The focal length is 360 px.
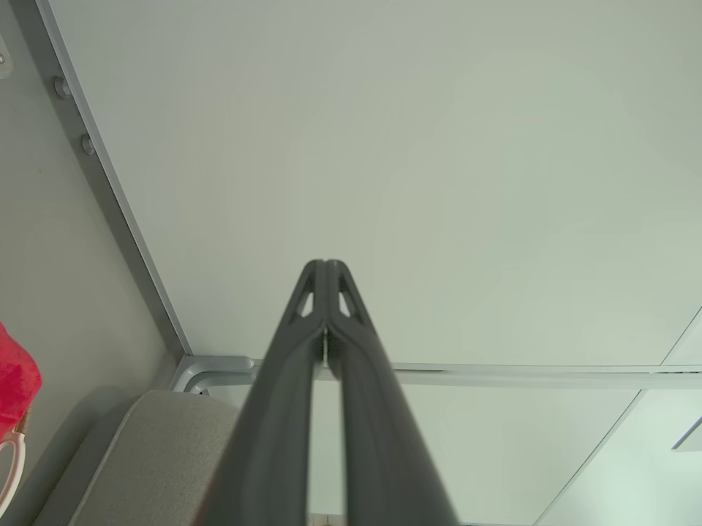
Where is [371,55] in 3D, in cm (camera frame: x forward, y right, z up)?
(47.5, 2.8, 28.1)

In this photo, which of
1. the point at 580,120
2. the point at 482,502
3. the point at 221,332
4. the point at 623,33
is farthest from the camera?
the point at 482,502

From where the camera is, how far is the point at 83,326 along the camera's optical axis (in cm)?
60.3

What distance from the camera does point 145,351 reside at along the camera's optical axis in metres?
0.793

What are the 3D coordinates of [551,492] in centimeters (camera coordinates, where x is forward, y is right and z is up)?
(123.1, 66.0, -75.5)

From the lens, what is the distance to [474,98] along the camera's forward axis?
0.505m

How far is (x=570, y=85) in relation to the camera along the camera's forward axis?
48.8 cm

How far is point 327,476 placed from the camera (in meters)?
1.175

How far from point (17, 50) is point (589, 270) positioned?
3.280 feet

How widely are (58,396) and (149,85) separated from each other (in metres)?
0.529

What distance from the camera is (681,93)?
489 mm

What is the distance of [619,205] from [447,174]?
27.6cm

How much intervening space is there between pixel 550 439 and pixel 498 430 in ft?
0.502

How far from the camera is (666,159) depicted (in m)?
0.544

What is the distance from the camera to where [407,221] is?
0.629 m

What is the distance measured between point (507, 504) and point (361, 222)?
1.252 meters

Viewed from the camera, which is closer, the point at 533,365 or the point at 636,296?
the point at 636,296

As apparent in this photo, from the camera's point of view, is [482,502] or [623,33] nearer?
[623,33]

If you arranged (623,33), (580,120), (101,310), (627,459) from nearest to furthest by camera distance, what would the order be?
1. (623,33)
2. (580,120)
3. (101,310)
4. (627,459)

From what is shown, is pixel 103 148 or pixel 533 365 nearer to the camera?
pixel 103 148

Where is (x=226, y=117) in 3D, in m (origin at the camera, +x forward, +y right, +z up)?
(0.523, -0.190, 0.224)

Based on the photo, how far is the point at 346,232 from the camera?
646 millimetres

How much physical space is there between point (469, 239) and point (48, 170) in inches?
28.27
